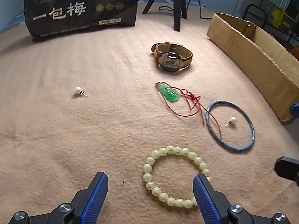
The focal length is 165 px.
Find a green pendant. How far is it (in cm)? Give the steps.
Pixel: (169, 92)
Opposite edges: (156, 87), (178, 99)
Size in the image = √((178 − 156)² + (99 − 87)²) = 25 px
Actual size ≈ 3.0 cm
Distance = focal length × actual size / size in the image = 165 × 3.0 / 25 = 19.8 cm
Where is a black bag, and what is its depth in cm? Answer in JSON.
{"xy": [80, 2], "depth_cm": 22.6}
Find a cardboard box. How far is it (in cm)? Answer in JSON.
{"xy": [263, 61], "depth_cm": 19.1}
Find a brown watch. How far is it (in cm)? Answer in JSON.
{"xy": [172, 56], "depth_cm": 20.9}
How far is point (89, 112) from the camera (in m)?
0.17
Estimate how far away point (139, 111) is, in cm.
17.5
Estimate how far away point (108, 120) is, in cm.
16.5
